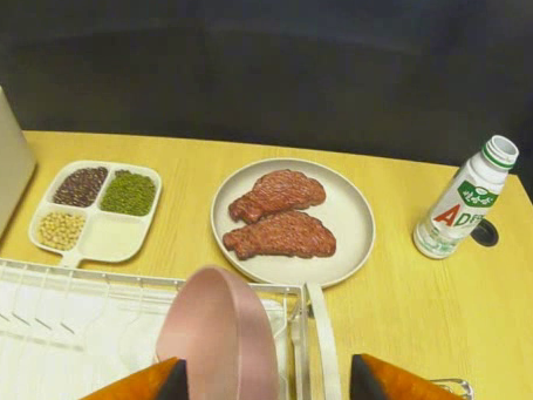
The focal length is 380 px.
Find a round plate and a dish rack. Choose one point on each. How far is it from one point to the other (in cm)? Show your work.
Round plate: pixel (347, 217), depth ≈ 48.1 cm
Dish rack: pixel (34, 332), depth ≈ 32.9 cm
Difference in the image plane ≈ 37.1 cm
Depth difference = 48.1 - 32.9 = 15.2 cm
Straight-line distance = √(difference in the image plane² + depth difference²) = √(37.1² + 15.2²) = 40.1 cm
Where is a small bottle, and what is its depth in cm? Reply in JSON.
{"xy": [466, 200], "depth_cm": 36.9}
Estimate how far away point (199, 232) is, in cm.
45.1
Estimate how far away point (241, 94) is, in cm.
52.5
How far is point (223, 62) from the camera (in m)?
0.48
